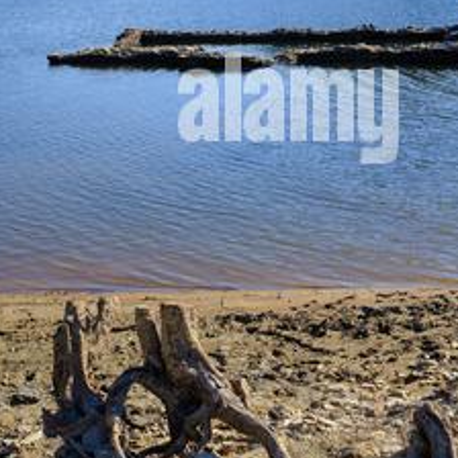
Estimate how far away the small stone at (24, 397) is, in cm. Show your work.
Edge pixels: (10, 398), (39, 396)
Physical size ≈ 27.2 cm
Size in the image = √((39 − 10)² + (398 − 396)²) = 29 px
Focal length ≈ 1080 px
Depth = focal length × physical size / size in the image = 1080 × 27.2 / 29 = 1013.0 cm
